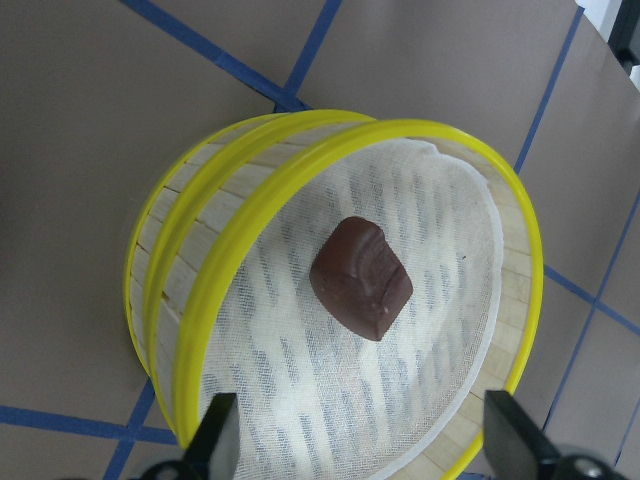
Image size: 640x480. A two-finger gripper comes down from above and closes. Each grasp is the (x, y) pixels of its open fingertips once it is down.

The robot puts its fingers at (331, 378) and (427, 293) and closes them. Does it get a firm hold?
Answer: No

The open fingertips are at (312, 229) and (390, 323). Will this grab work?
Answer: Yes

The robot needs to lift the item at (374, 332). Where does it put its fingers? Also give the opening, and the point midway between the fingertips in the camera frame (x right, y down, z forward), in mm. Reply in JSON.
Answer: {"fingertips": [[296, 332], [411, 228]], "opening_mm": 85, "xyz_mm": [17, 20, 244]}

